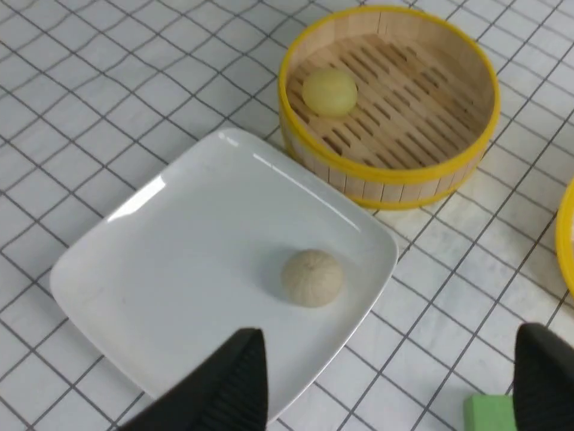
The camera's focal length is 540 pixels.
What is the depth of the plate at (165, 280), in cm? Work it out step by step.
Real size ≈ 24.0 cm
Opposite edges: (130, 379), (317, 178)
Size in pixels = sqrt((317 - 130)^2 + (379 - 178)^2) = 275 px
Distance = focal length * real size / size in pixels = 540 * 24.0 / 275 = 47.1 cm
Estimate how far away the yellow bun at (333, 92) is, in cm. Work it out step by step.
Real size ≈ 5.5 cm
Opposite edges: (302, 92), (357, 92)
Size in pixels = 357 - 302 = 55 px
Distance = focal length * real size / size in pixels = 540 * 5.5 / 55 = 54.0 cm
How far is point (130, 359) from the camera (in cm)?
45.2
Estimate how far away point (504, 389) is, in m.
0.464
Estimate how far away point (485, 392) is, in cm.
46.1
